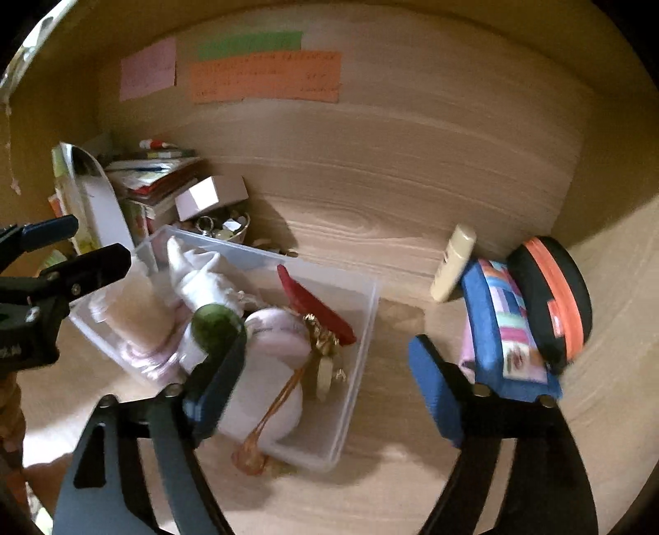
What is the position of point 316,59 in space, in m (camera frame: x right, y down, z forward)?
(-0.010, -0.235, 0.205)

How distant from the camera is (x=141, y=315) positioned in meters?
0.16

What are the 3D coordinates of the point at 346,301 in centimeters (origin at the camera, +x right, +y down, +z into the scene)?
(2.0, 2.8, 24.7)

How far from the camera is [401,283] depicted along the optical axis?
0.33 m

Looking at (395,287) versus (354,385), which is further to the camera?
(395,287)

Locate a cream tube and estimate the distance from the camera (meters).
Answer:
(453, 264), 0.267 meters

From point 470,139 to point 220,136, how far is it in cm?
31.1

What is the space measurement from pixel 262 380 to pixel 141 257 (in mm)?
196

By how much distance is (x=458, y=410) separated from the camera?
0.06 metres

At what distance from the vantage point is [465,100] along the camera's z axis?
0.20 metres

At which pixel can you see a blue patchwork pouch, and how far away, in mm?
(507, 329), 193 mm

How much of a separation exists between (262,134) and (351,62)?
0.14 metres

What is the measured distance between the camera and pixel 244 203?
337 mm

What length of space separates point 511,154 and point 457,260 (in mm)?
148

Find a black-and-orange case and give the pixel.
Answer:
[552, 296]

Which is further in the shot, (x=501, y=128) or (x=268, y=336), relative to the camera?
(x=501, y=128)

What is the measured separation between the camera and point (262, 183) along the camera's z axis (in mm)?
318

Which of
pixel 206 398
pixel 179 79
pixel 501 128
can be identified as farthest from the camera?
pixel 179 79

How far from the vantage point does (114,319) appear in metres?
0.14

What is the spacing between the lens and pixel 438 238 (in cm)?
30.8
